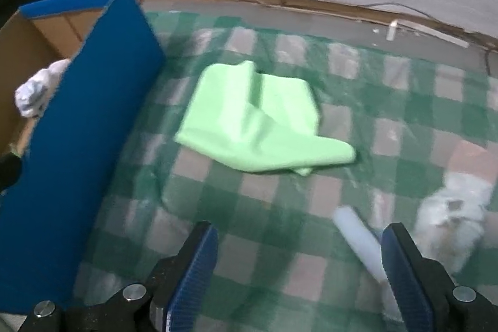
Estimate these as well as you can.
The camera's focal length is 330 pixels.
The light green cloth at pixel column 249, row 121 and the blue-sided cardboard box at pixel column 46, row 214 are 19.1 cm apart.
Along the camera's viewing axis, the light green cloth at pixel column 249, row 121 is 27.9 cm out.
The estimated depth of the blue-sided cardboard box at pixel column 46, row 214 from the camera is 19.6 cm.
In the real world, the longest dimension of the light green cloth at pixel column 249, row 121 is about 15.7 cm.
